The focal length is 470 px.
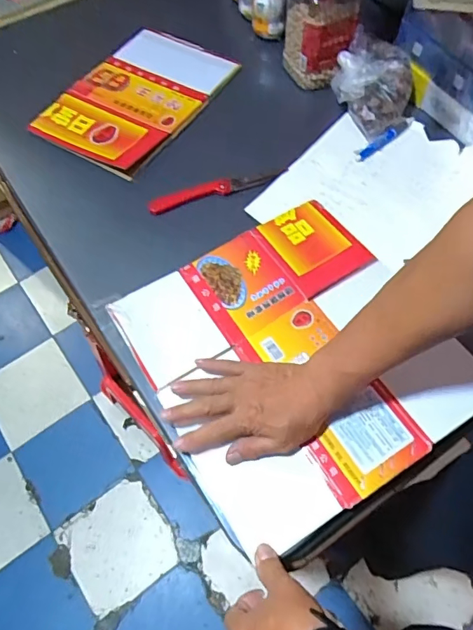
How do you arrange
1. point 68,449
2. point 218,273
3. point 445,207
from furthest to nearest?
point 68,449 → point 445,207 → point 218,273

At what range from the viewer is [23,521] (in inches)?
45.94

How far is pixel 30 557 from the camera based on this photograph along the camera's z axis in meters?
1.137

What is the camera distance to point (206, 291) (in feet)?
1.904

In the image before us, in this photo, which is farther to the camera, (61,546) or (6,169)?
(61,546)

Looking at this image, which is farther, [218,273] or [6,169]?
[6,169]

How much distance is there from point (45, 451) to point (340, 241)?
3.394 ft

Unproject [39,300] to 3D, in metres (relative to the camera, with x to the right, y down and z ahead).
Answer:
(-0.620, -0.047, 1.471)

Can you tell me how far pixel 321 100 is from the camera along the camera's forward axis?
31.11 inches

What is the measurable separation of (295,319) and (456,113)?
16.60 inches

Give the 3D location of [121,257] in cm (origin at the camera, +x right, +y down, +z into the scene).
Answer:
(-15.4, -7.7, 62.8)

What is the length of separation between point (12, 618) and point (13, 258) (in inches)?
41.06

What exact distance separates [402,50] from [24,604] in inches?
53.61

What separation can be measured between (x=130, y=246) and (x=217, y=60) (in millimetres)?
392

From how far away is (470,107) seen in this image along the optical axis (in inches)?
26.34

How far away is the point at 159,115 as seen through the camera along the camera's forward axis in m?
0.740

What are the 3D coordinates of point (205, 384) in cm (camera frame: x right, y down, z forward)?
(-3.3, 7.4, 49.6)

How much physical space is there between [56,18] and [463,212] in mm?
911

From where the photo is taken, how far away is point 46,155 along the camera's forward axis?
2.358 feet

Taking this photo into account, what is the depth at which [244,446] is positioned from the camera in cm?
47.2

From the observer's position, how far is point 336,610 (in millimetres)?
1052

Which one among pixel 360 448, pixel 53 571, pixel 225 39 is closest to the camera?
pixel 360 448

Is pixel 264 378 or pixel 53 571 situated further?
pixel 53 571
